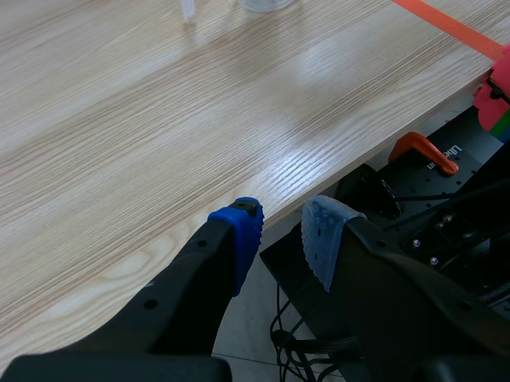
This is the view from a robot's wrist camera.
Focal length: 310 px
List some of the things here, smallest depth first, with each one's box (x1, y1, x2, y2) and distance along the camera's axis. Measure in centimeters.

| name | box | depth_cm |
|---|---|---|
| orange tape strip | [392, 0, 504, 61] | 27.9 |
| orange clamp handle | [388, 132, 459, 177] | 48.0 |

